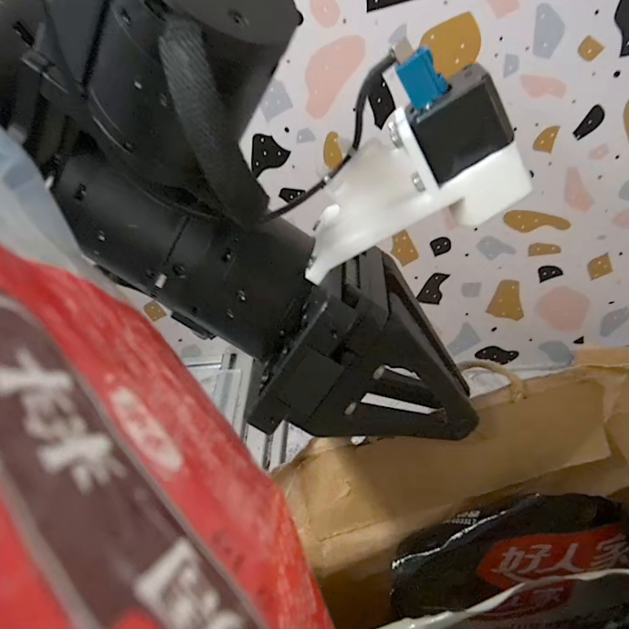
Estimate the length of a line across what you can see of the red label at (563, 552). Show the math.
Real size ≈ 7.4 cm
Edges: (478, 568), (626, 542)
Size in pixels = √((626 - 478)² + (568 - 542)²) = 150 px
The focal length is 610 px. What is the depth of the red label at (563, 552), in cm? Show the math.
Depth = focal length · real size / size in pixels = 610 · 7.4 / 150 = 30.1 cm
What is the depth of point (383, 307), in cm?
23.9
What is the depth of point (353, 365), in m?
0.240
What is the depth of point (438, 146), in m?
0.213
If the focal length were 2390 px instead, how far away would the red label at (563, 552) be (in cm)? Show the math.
Depth = focal length · real size / size in pixels = 2390 · 7.4 / 150 = 117.9 cm
